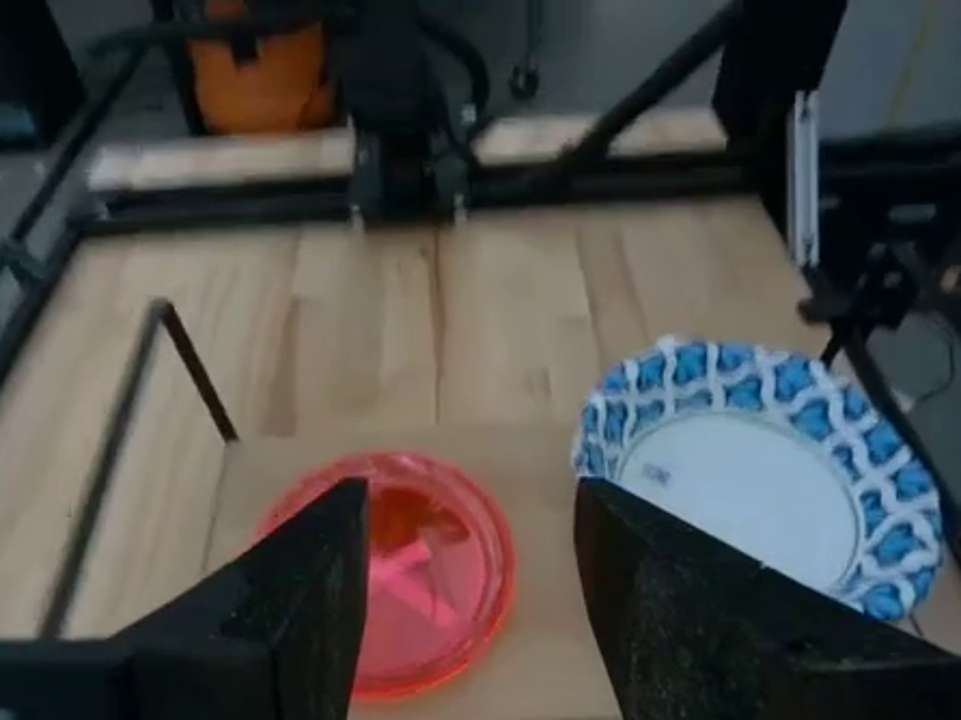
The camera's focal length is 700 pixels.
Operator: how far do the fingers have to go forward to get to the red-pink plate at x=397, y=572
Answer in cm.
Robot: That'd be 25.9cm.
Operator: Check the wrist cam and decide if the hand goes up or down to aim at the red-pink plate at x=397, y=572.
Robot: Nudge it down.
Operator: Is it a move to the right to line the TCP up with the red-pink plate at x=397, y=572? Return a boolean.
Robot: false
